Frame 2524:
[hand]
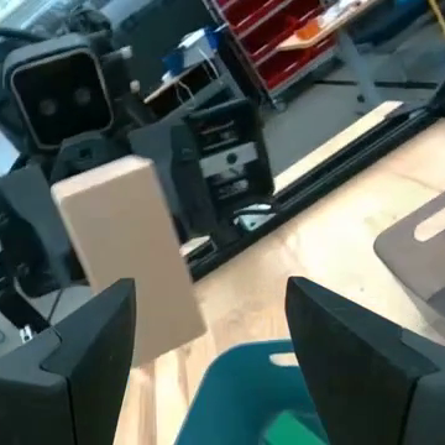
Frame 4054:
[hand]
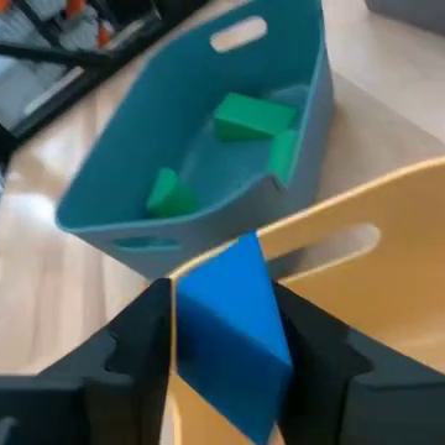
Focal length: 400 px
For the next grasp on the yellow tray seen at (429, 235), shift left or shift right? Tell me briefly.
Going by the photo, right.

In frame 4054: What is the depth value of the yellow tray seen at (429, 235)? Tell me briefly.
Depth: 138 millimeters.

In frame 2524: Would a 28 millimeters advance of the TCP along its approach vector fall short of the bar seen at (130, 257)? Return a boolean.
false

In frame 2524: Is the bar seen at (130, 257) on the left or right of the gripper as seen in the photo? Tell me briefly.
Pretty sure it's left.

